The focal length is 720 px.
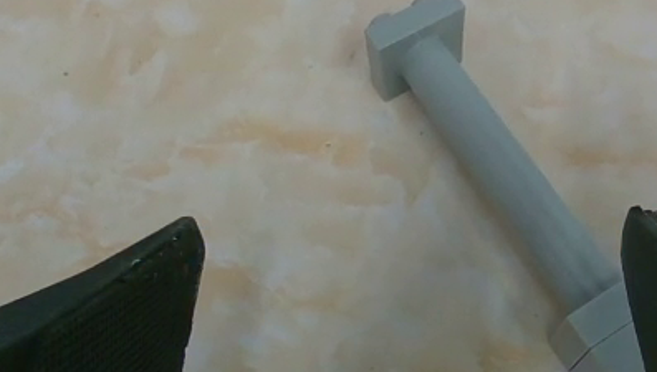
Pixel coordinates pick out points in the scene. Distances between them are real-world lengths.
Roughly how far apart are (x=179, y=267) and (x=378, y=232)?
0.100m

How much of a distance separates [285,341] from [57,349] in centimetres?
12.8

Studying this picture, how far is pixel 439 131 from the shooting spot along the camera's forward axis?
0.237m

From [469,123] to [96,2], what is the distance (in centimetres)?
15.4

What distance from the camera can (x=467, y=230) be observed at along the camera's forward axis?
0.726 ft

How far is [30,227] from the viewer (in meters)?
0.243

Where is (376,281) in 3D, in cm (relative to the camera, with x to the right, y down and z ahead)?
(1.5, 2.9, 21.9)

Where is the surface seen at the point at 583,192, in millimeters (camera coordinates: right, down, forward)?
(82, 2, 221)

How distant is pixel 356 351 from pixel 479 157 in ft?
0.219

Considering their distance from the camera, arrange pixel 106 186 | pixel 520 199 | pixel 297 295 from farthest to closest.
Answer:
pixel 106 186 > pixel 297 295 > pixel 520 199

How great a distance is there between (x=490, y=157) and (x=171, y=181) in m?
0.105

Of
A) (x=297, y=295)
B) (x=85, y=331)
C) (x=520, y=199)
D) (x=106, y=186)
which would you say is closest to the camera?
(x=85, y=331)

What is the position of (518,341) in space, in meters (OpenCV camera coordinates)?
(0.056, 0.045, 0.206)

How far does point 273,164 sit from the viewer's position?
0.788 feet

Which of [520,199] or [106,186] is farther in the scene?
[106,186]

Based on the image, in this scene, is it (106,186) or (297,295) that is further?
(106,186)

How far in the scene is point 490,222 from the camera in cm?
22.2

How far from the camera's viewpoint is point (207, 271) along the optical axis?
0.228 m

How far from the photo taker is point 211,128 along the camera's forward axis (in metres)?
0.249

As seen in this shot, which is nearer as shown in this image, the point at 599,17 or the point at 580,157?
the point at 580,157

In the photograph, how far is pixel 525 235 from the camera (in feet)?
0.658

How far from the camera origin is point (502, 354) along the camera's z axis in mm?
205

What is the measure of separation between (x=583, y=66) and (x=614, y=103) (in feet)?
0.057
